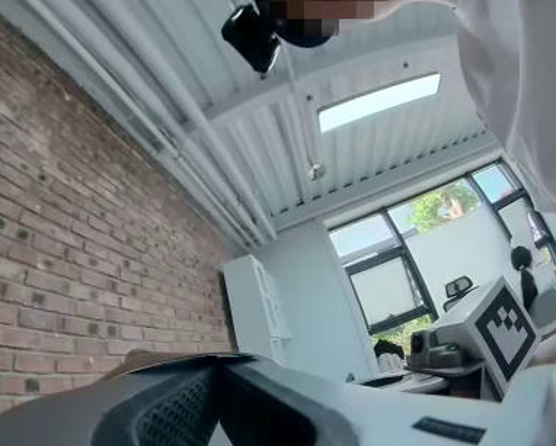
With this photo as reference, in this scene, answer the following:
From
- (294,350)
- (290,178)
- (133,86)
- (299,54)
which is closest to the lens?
(133,86)

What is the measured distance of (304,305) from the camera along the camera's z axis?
2574 mm

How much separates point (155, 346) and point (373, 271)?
291.0cm

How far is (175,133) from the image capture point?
51.26 inches

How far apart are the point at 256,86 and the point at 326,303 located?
91.37 inches

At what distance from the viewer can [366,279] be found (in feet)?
9.703

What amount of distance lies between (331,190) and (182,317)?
2636 mm

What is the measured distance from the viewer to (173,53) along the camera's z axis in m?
1.213

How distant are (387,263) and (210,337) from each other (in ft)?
8.780

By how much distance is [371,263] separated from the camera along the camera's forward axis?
298.8 cm

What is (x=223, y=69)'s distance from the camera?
144.9cm

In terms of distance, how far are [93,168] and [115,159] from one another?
0.662 feet

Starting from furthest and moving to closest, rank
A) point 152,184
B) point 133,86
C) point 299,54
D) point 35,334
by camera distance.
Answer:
1. point 299,54
2. point 152,184
3. point 133,86
4. point 35,334

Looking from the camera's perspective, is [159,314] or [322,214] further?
[322,214]

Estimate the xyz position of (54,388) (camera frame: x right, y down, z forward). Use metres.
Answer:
(-0.542, 0.418, 0.272)

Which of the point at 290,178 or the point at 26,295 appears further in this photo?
the point at 290,178

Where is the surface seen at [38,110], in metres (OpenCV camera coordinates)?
(-0.883, -0.500, 0.503)

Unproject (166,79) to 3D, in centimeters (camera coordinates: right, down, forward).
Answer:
(-56.4, -82.6, 102.7)

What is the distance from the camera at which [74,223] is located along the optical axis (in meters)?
0.560

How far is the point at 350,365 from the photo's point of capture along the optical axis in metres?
2.168

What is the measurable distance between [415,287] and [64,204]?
3.548 meters

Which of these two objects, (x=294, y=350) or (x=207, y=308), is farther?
(x=294, y=350)

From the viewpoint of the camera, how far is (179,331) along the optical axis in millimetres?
911
